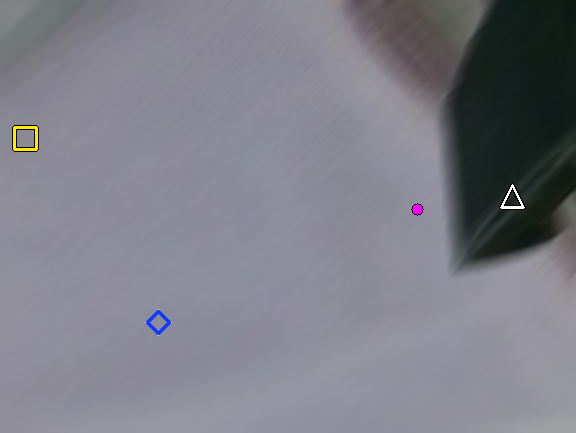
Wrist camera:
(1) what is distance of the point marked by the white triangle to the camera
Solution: Its depth is about 8.0 centimeters.
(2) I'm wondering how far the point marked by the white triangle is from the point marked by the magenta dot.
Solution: Just about 10.1 centimeters.
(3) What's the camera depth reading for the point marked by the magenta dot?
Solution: Its depth is about 18.1 centimeters.
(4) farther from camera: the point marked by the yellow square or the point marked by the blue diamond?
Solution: The point marked by the blue diamond is the more distant one.
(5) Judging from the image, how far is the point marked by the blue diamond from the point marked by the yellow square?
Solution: That's roughly 7.3 centimeters.
